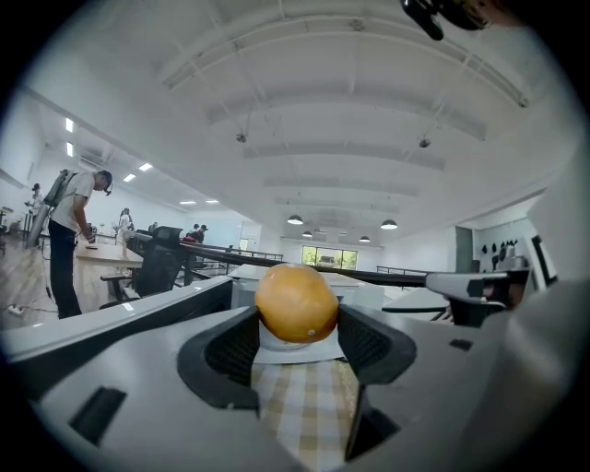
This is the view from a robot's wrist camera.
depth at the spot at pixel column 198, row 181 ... 256 cm.
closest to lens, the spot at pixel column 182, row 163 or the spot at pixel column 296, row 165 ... The spot at pixel column 182, row 163.
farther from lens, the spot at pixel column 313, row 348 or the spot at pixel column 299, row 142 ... The spot at pixel column 299, row 142.
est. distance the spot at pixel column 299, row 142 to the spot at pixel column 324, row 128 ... 73 cm.
